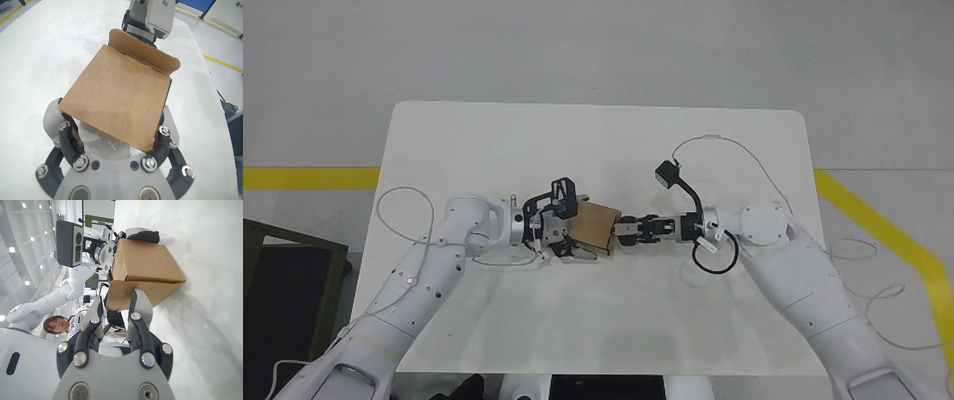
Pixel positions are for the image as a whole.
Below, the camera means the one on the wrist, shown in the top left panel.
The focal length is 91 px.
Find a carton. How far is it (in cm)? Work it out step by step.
Location: (117, 94)
Opposite edges: (85, 68), (163, 106)
Size in pixels = √((163 − 85)² + (106 − 68)²) = 87 px
Real size ≈ 8.3 cm
Depth = focal length × real size / size in pixels = 91 × 8.3 / 87 = 8.7 cm
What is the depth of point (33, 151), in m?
0.12
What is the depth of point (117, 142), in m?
0.14
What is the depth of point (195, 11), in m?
2.09
